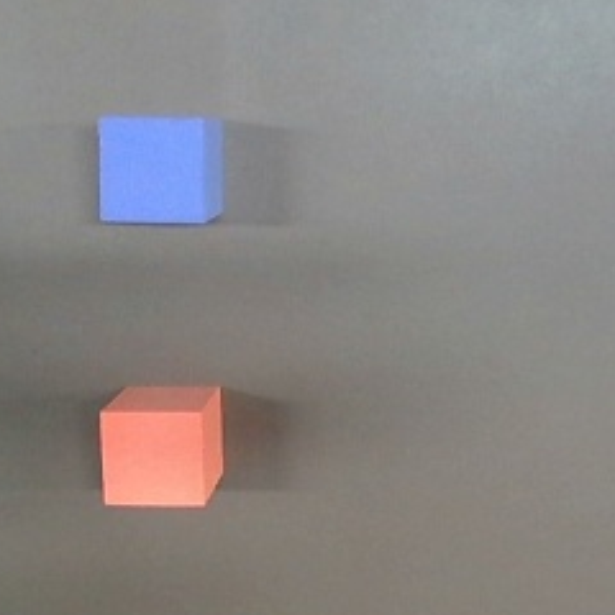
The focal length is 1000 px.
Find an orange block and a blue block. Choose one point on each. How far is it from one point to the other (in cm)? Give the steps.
Orange block: at (162, 431), depth ≈ 59.5 cm
Blue block: at (162, 162), depth ≈ 56.4 cm
Offset across the image ≈ 15.8 cm
Depth offset = 59.5 - 56.4 = 3.1 cm
Straight-line distance = √(offset across the image² + depth offset²) = √(15.8² + 3.1²) = 16.1 cm
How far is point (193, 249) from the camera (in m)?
0.635
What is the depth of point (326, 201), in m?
0.628
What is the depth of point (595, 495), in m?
0.664
